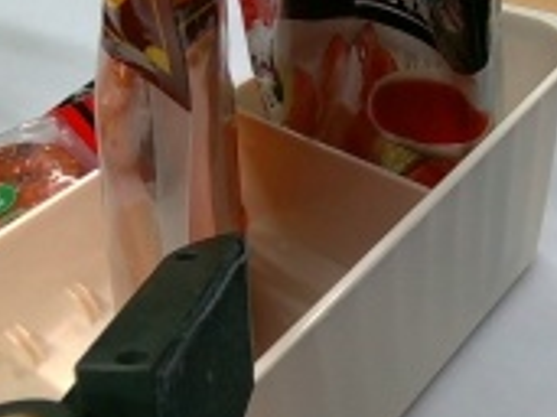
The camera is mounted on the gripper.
How far is point column 548, row 171 from where the picture was taken (centimeters)?
23.0 centimeters

Verify: point column 210, row 317 has smaller depth from the camera than point column 327, row 408.
Yes

Where along the depth axis is point column 457, row 24, counting from the camera (centimeters)?
18.2 centimeters

From where this photo was taken, how far away is point column 298, row 265 (centimeters)?
27.9 centimeters

Tell me how far it is between point column 327, row 408 and point column 210, row 317. [centimeters]
10.3 centimeters

